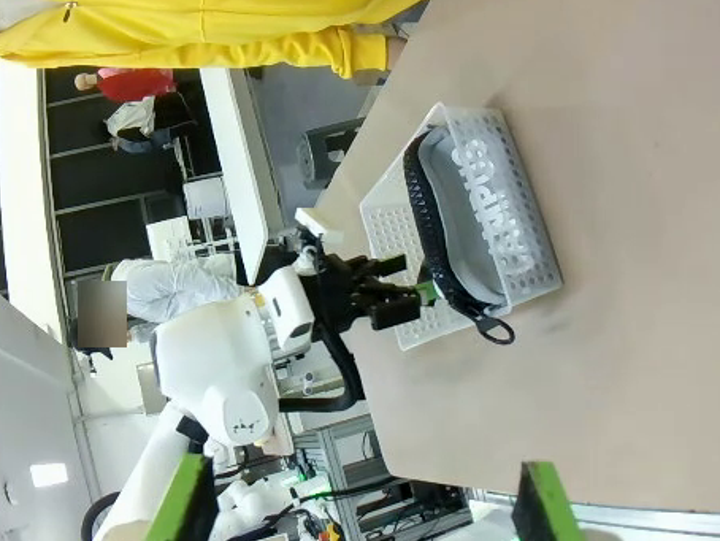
Along the viewing direction, how far away is the point at column 544, row 149?
51.6 cm
What's the z-distance of the point at column 11, row 221 from the camera?
409.6 cm
Determine the distance from the point at column 11, row 221 to the point at column 544, row 149.
466.8 cm
